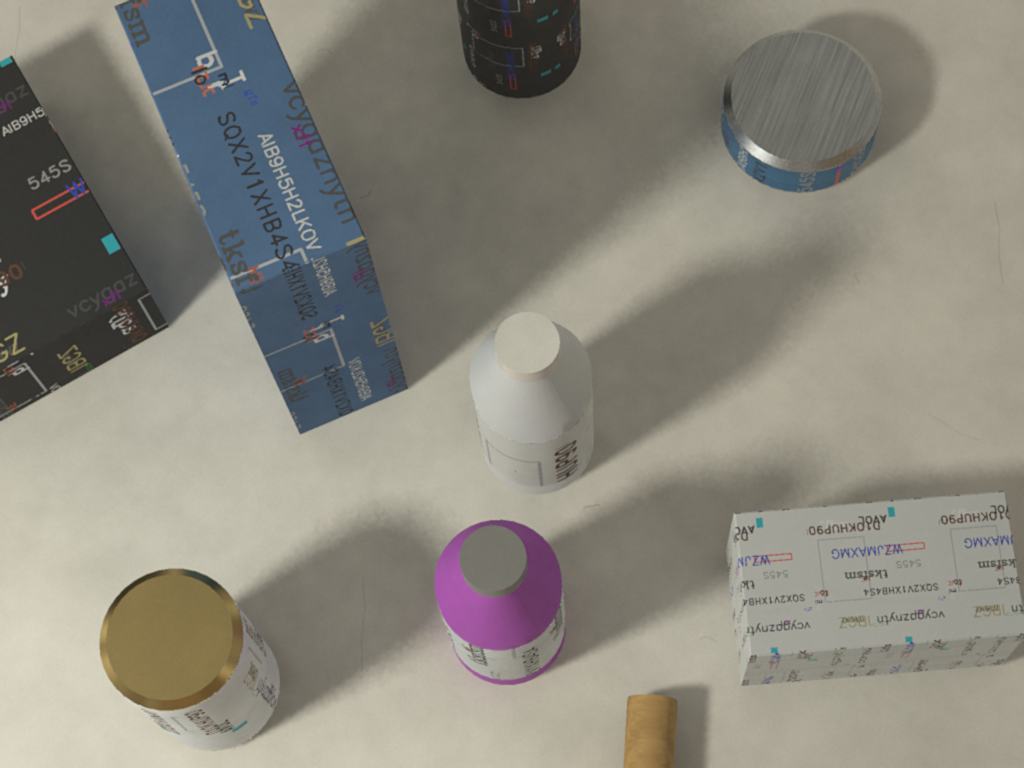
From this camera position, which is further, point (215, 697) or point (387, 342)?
point (387, 342)

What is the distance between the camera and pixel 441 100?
1.168 metres

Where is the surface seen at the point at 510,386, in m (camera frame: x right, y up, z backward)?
(-0.001, -0.001, -0.975)

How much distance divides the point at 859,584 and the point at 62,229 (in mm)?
446

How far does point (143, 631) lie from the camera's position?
95.2 centimetres

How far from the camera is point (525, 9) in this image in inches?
42.02

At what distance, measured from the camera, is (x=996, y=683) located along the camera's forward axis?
104.9 cm

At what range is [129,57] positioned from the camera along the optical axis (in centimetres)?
118.5

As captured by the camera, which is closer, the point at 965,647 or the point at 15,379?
the point at 965,647

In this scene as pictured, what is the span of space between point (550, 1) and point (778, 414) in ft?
0.805

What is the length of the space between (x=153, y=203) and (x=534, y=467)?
27.6 cm

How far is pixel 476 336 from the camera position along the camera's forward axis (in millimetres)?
1121

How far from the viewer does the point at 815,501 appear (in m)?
1.083

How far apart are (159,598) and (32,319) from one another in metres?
0.195

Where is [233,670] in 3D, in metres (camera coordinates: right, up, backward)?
(-0.126, -0.130, -0.948)

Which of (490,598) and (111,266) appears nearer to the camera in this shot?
(490,598)

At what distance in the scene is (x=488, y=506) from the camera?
3.577 ft
